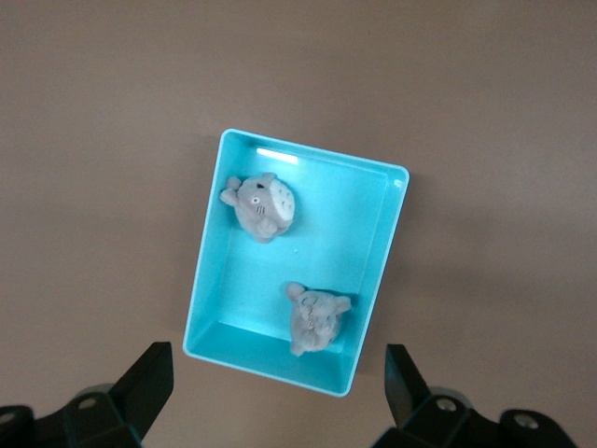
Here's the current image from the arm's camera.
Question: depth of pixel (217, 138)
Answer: approximately 56.2 centimetres

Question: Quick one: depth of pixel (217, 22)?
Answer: approximately 53.5 centimetres

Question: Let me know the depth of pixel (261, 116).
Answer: approximately 55.0 centimetres

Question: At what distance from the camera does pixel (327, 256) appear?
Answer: approximately 57.5 centimetres

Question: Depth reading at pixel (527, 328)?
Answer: approximately 56.2 centimetres

